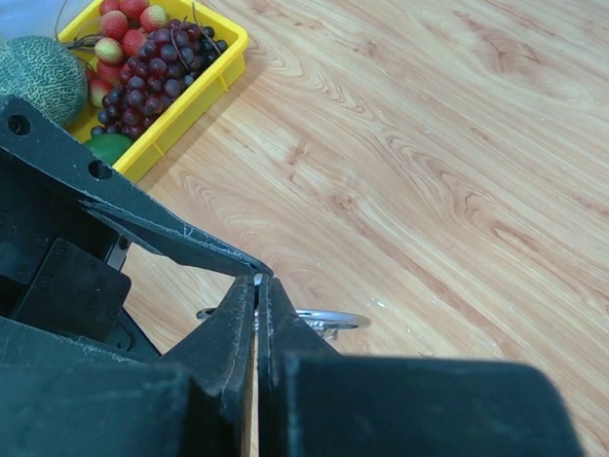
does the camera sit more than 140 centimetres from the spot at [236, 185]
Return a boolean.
false
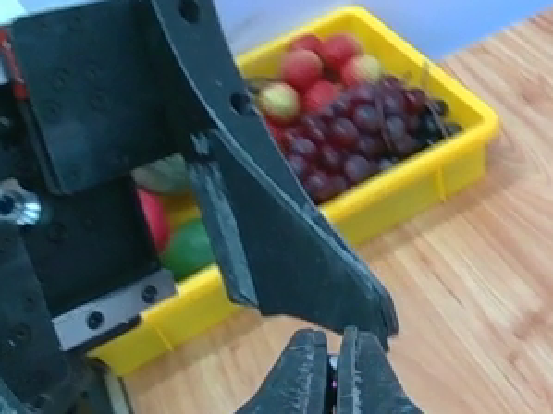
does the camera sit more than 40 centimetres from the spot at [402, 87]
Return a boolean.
true
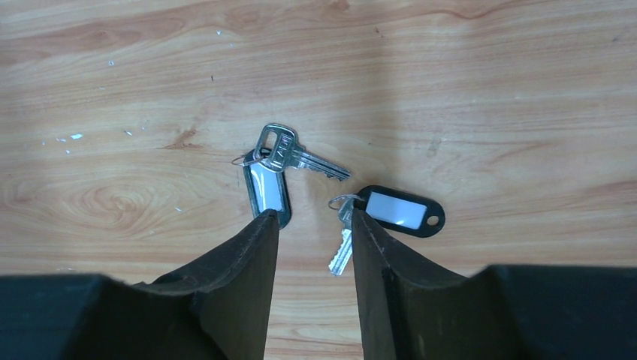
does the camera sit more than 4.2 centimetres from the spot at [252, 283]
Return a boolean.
true
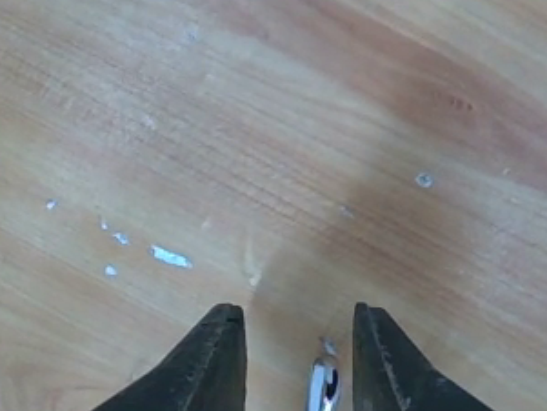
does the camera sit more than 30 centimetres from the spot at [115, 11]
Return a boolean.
false
